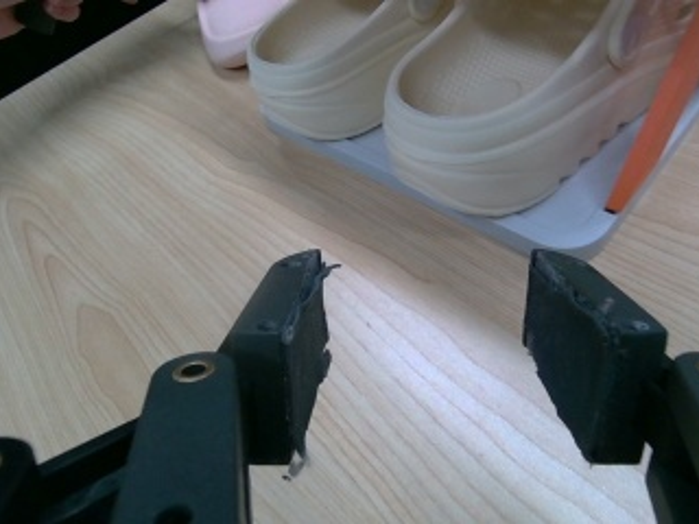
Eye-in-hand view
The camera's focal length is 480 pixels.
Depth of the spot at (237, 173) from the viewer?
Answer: 12.1 inches
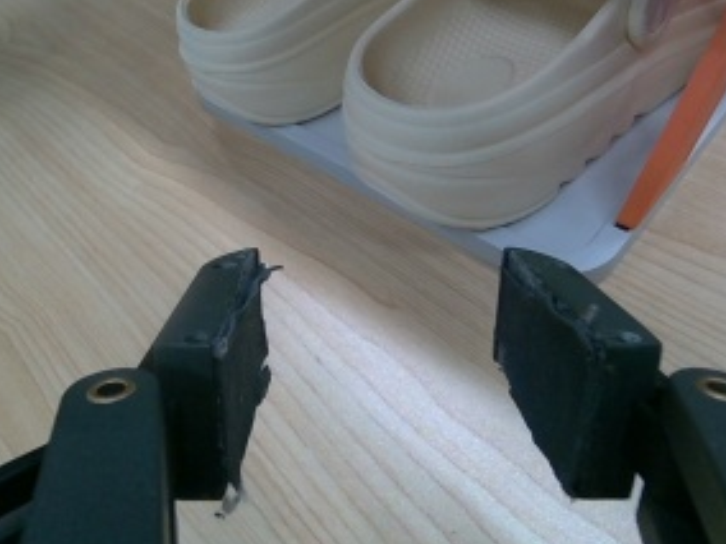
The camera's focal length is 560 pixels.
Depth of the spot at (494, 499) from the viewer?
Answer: 6.6 inches
